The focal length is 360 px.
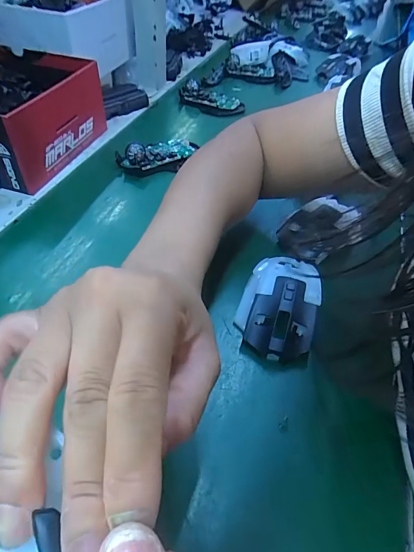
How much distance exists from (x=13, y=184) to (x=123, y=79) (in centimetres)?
32.8

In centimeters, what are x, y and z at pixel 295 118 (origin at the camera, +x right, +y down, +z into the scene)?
(7.0, -12.5, 29.5)

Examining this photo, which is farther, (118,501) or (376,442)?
(376,442)

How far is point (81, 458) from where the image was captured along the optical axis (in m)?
0.107

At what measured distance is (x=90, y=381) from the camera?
0.116 m

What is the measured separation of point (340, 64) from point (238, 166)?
0.550m

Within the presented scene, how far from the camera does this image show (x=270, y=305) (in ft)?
0.957

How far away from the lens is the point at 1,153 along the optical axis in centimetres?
39.2

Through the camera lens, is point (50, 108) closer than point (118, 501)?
No

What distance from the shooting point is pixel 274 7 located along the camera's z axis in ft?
3.345

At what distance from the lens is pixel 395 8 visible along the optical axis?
1083mm

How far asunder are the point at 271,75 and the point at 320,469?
68.8cm

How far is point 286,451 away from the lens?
0.263 metres

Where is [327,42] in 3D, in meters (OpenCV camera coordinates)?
(0.274, -0.530, 0.853)

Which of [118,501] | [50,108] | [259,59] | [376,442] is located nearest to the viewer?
[118,501]

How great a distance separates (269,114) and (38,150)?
26.1 cm

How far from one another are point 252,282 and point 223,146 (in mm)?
119

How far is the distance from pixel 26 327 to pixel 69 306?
1.9 centimetres

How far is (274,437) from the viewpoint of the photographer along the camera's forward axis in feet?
0.881

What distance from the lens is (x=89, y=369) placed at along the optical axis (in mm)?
118

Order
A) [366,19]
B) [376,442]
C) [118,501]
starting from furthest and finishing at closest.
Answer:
[366,19], [376,442], [118,501]

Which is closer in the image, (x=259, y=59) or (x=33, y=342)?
(x=33, y=342)

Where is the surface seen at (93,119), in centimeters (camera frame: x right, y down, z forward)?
(-15.4, -21.3, 50.3)
